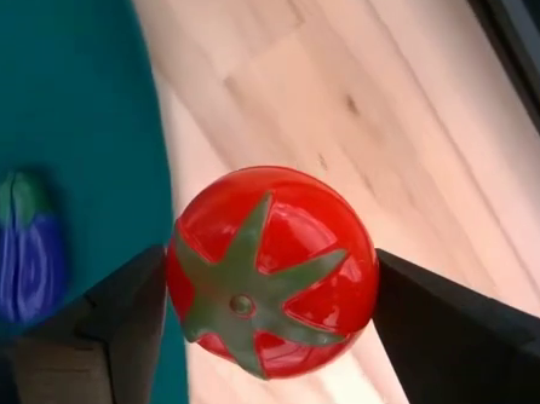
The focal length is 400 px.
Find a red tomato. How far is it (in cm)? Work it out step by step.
Pixel: (273, 272)
Endpoints: (177, 220), (367, 320)
Apparent size = sqrt((367 - 177)^2 + (320 - 220)^2) = 215 px
Real size: about 4.9 cm
Distance from the camera = focal length * real size / apparent size = 400 * 4.9 / 215 = 9.1 cm
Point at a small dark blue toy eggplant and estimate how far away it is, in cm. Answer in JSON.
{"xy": [30, 269], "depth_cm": 19.0}
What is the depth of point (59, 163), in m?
0.20
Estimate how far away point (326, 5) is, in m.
0.18
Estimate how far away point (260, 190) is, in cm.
8.8
